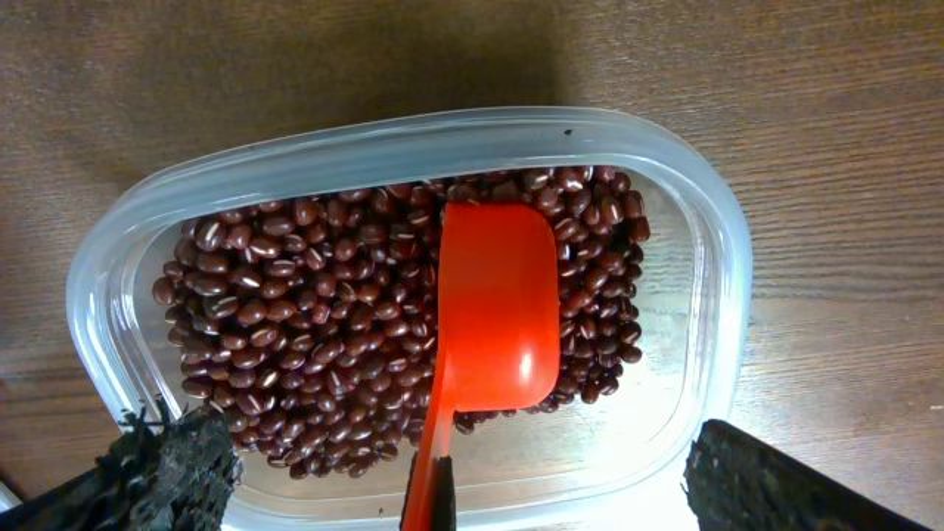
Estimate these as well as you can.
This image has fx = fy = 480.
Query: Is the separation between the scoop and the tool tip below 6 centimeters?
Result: yes
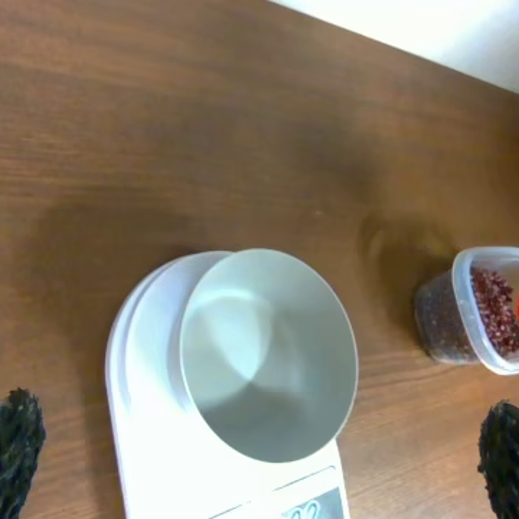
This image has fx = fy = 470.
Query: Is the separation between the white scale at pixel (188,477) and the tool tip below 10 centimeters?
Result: no
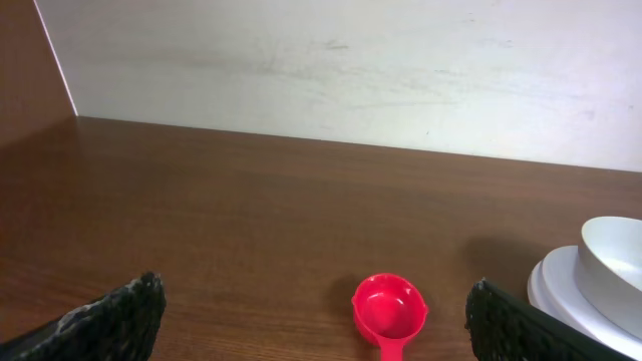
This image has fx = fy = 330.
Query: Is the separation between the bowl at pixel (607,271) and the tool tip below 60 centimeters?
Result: yes
